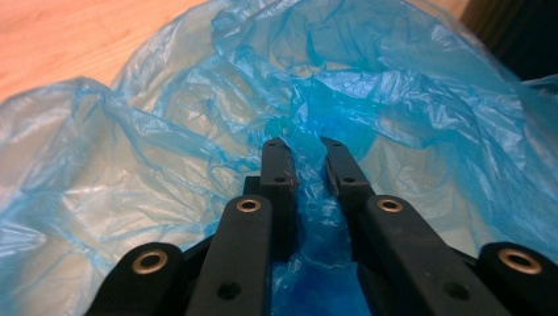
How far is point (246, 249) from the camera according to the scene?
0.061 m

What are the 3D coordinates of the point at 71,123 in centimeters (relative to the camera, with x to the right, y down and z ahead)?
(-12.3, -2.1, 16.9)

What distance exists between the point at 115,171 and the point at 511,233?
0.196 metres

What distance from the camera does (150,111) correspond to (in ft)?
0.582

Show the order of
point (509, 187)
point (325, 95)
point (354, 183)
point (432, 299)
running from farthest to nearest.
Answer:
1. point (325, 95)
2. point (509, 187)
3. point (354, 183)
4. point (432, 299)

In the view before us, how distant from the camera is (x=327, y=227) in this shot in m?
0.084

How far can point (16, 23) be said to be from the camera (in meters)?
0.219

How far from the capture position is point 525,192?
0.131 meters

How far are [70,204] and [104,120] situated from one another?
55mm

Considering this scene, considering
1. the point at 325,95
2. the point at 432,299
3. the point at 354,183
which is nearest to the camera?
the point at 432,299

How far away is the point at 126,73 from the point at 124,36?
44 millimetres

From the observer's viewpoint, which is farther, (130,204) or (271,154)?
(130,204)

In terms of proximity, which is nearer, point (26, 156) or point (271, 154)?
point (271, 154)

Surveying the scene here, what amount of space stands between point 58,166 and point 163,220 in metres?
0.071

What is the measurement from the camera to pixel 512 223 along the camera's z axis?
122mm

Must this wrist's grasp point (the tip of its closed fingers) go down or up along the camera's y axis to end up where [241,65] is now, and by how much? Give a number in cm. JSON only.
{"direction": "up", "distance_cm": 7.0}

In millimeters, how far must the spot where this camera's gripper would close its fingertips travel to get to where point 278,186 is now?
30

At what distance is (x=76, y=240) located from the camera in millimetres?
131

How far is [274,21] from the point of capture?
21.4cm

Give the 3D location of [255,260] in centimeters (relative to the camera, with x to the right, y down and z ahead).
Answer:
(-0.4, 2.1, 5.8)

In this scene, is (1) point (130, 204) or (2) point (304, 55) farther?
(2) point (304, 55)

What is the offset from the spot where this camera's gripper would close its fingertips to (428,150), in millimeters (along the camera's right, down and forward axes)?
(72, -10, 43)

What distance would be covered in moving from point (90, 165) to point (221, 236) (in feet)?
0.440

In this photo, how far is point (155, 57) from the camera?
7.84 inches

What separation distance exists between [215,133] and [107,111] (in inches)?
2.74

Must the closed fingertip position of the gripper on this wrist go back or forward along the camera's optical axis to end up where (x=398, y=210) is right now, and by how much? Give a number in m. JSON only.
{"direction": "back", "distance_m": 0.039}

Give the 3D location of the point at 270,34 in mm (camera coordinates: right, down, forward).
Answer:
(-5, -91, 210)
